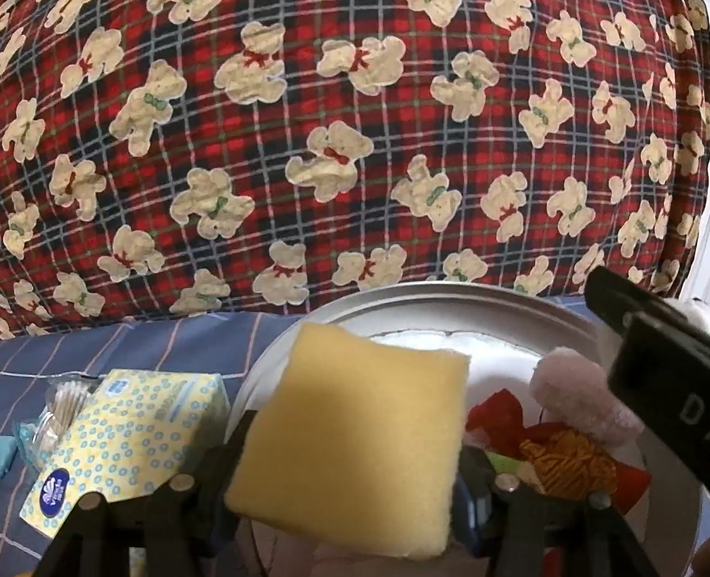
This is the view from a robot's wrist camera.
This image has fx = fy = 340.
> Determine whether the metal basin at (463, 296) or the tissue pack at (130, 440) is closer to the camera.
A. the tissue pack
B. the metal basin
A. the tissue pack
> How far is the red plaid bear-print cover at (300, 124) from where the picture was taken?
A. 25.7 cm
B. 55.5 cm
C. 37.7 cm
A. 25.7 cm
> Could you check if the point at (193, 483) is closer to the camera than 10 cm?
A. No
B. Yes
B. Yes
